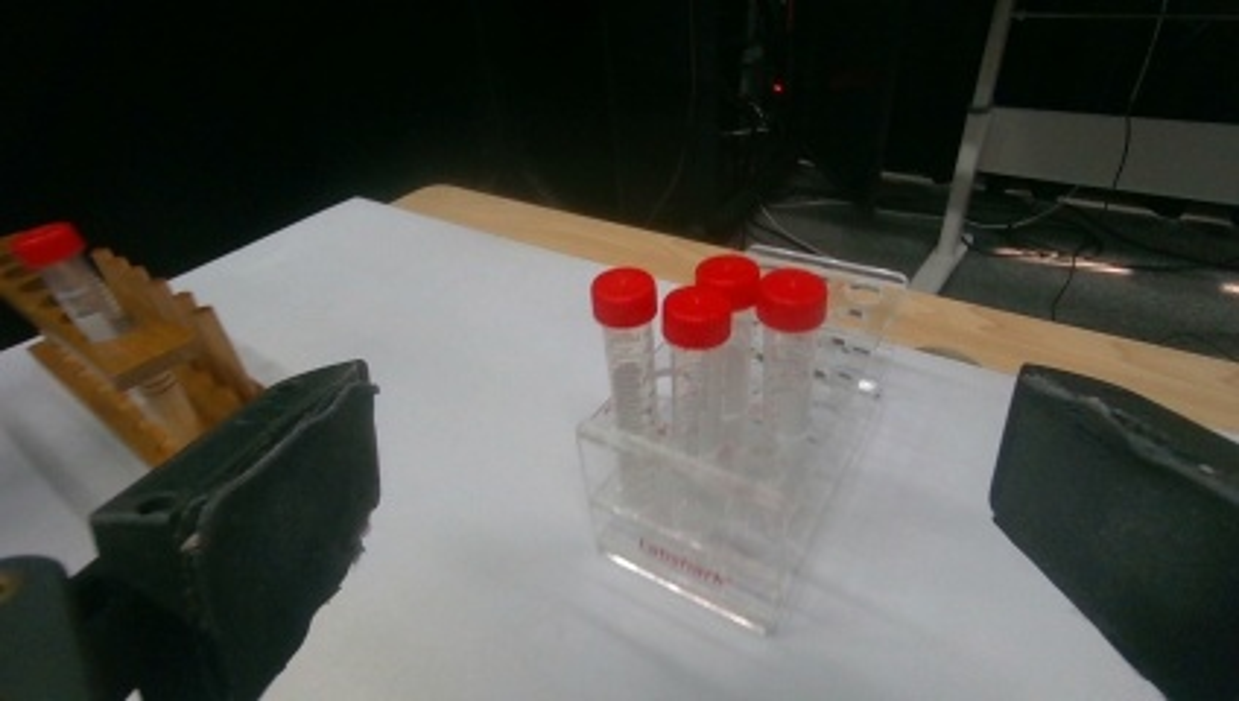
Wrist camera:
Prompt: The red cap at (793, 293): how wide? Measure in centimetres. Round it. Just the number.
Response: 2

